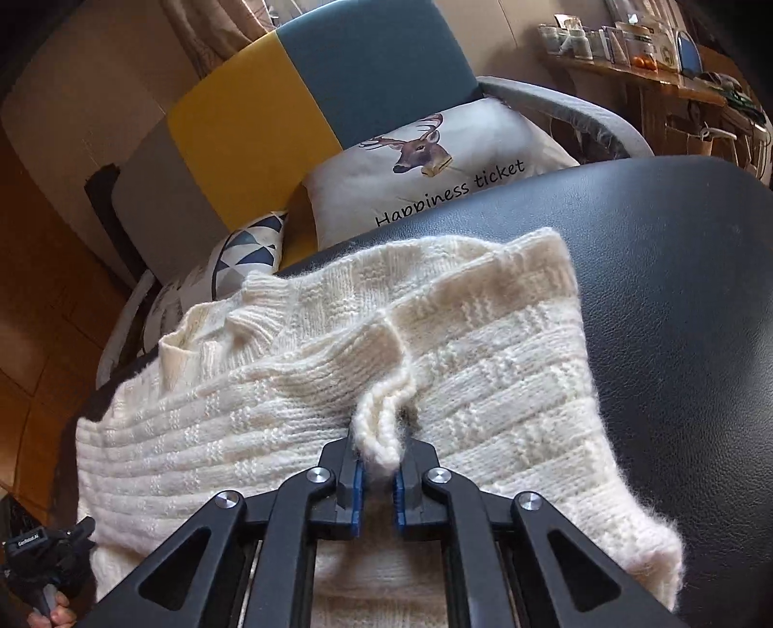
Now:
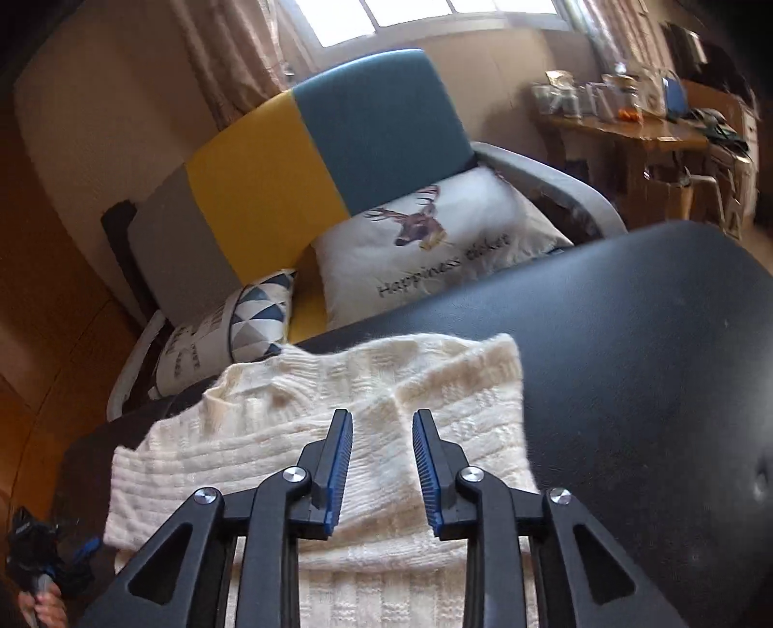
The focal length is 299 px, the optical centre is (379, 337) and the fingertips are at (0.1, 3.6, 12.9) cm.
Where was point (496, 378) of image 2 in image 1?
[543, 290]
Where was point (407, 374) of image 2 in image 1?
[406, 289]
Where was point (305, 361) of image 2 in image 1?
[272, 286]
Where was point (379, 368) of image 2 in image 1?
[368, 286]
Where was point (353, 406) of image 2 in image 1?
[330, 338]
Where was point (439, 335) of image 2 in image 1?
[452, 237]
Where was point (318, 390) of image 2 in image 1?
[286, 322]
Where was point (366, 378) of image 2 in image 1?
[349, 301]
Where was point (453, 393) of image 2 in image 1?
[480, 313]
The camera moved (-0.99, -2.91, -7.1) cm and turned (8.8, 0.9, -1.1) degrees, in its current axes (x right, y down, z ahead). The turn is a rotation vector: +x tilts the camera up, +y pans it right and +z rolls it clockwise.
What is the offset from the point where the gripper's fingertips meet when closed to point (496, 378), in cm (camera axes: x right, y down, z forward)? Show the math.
Match in image 1: (543, 290)
Lens distortion: too large to triangulate
Depth: about 19.3 cm
Right of the camera: about 8.0 cm
Down from the camera: about 2.8 cm
Offset = (right, down, depth) - fingertips = (8.0, 2.8, 19.3) - (0.1, 3.6, 12.9) = (7.9, -0.8, 6.4) cm
If I closed now, would that point be between the fingertips? no
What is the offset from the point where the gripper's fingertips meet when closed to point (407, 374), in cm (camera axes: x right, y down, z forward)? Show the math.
Match in image 1: (406, 289)
Lens distortion: small
Without the rotation = (406, 289) rotated by (-8.8, -0.9, 1.1) degrees = (401, 336)
Disparity in y = 336 - 374 = -38 px
Pixels from centre = 336 - 337 = -1 px
Depth = (focal length * move down - pixels from centre * move ahead) / disparity = (299 * (-2.91) - (-1) * (-7.1)) / (-38) = (-870.09 - 7.1) / (-38) = -877.19 / (-38) = 23.1 cm
Right of the camera = (x - centre x) * depth / focal length = (407 - 379) * 23.1 / 299 = 2.2 cm
Down from the camera = (y - centre y) * depth / focal length = (374 - 337) * 23.1 / 299 = 2.9 cm
Offset = (right, down, depth) - fingertips = (2.2, 2.9, 23.1) - (0.1, 3.6, 12.9) = (2.1, -0.7, 10.2) cm
If I closed now, would that point be between the fingertips? no
